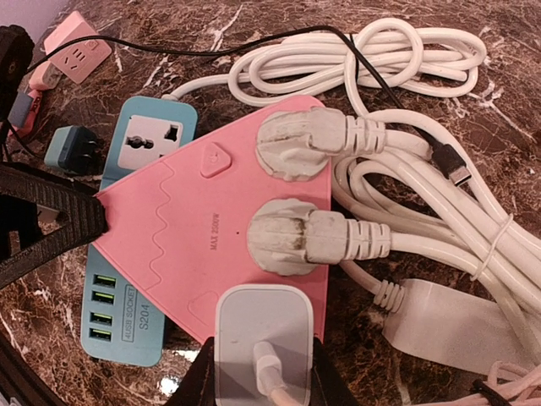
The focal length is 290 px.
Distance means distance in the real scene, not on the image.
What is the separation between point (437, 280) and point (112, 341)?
18.7 centimetres

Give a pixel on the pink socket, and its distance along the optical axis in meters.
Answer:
[186,237], 0.121 meters

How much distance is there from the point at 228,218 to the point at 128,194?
0.154 feet

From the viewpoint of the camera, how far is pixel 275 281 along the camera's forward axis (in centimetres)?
11.9

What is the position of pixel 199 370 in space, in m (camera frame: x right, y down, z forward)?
(-0.018, 0.048, 0.073)

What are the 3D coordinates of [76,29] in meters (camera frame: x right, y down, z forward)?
(-0.201, -0.188, 0.228)

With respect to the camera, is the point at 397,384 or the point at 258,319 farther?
the point at 397,384

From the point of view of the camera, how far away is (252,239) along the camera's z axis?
11.1 cm

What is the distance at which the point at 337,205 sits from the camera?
6.21 inches

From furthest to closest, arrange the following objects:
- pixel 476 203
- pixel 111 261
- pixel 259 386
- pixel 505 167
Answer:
pixel 505 167 → pixel 111 261 → pixel 476 203 → pixel 259 386

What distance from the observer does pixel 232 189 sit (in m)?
0.128

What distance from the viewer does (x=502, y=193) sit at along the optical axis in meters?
0.141

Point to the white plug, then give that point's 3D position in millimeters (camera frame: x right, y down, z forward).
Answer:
(262, 326), at (0, 34, 75)

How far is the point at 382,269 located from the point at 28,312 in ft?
1.021

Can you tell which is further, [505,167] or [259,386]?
[505,167]

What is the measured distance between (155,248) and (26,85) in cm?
46.8

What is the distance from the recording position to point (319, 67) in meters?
0.171

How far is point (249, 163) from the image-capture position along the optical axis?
0.131 m

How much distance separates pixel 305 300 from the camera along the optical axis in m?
0.078
